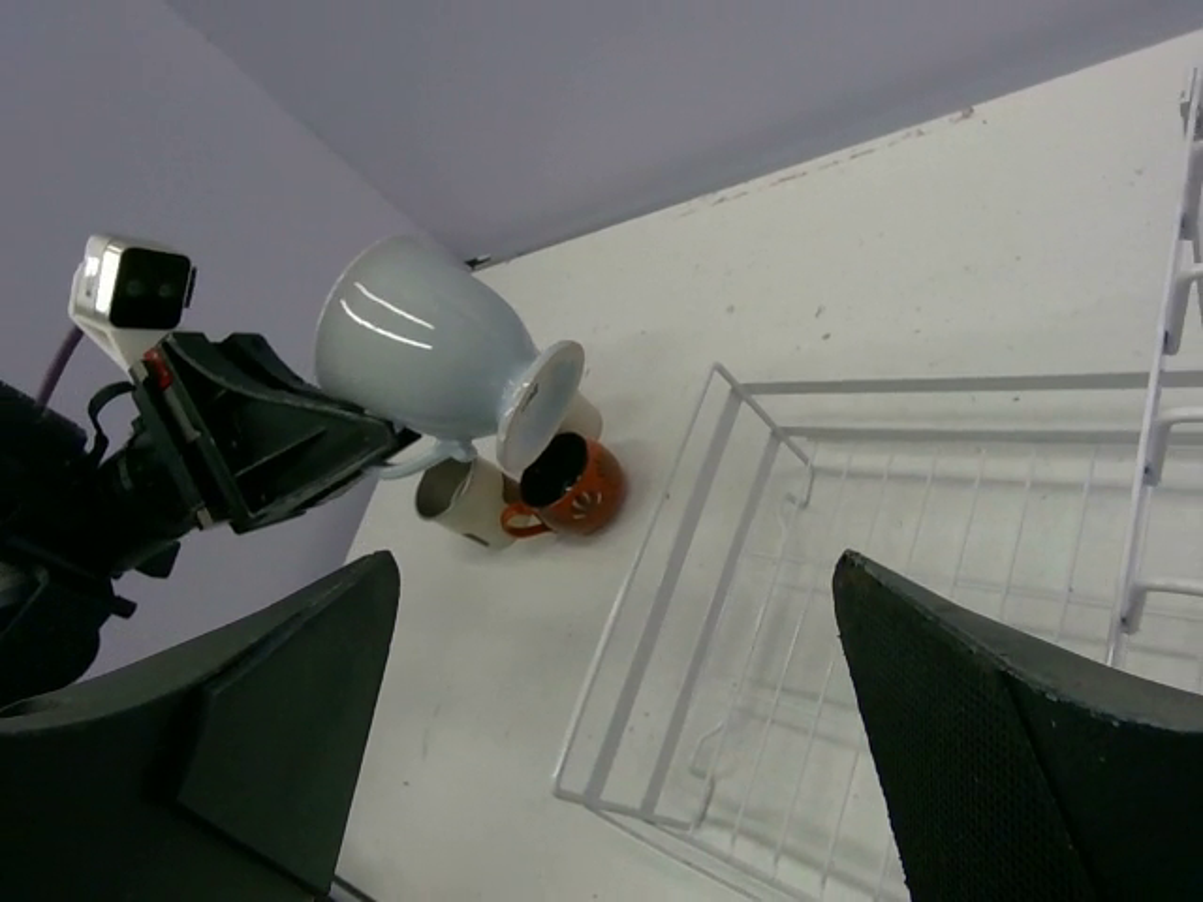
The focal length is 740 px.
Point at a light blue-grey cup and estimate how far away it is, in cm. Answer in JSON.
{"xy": [423, 346], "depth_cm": 29.8}
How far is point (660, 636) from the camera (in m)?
0.536
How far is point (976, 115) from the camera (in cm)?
57.9
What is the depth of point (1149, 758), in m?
0.061
